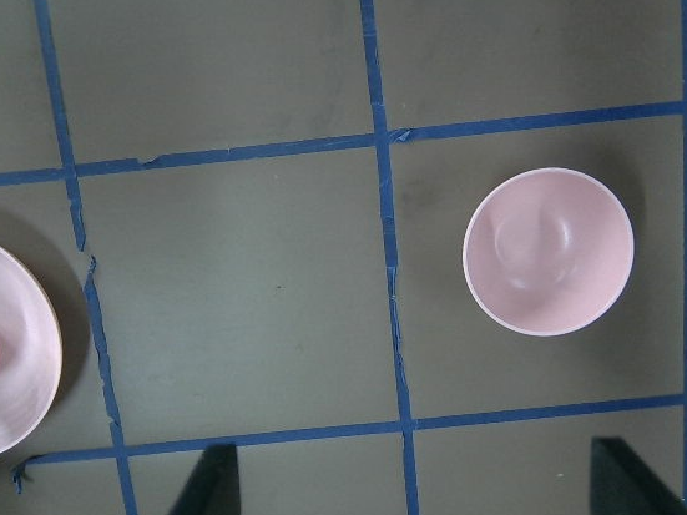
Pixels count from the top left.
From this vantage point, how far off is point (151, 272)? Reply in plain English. Estimated at 46.6 cm.
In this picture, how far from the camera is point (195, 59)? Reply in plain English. Roughly 43.2 cm.
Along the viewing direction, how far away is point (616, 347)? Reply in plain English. 46.3 cm, roughly.
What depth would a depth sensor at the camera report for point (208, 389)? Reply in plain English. About 48.3 cm.
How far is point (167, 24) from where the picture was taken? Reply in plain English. The camera is 42.8 cm from point (167, 24).
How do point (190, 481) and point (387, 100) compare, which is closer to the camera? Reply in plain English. Point (190, 481) is nearer.
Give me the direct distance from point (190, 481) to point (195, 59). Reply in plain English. That's roughly 37.0 cm.
